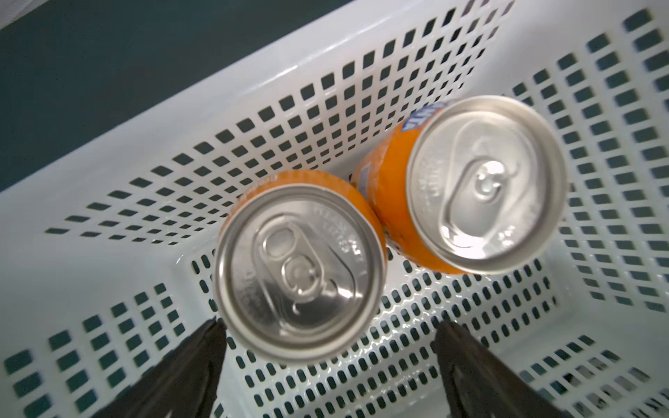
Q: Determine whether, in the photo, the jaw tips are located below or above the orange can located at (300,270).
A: Below.
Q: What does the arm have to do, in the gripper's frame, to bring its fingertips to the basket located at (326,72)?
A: Left 0.2 cm / up 8.9 cm / forward 4.6 cm.
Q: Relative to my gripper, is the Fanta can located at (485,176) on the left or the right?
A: Right.
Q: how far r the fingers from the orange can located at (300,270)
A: 4.0 cm.
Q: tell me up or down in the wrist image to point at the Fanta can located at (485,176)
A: Up.
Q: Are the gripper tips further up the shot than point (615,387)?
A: Yes.
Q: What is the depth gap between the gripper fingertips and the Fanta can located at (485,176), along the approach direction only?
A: 0.5 cm.
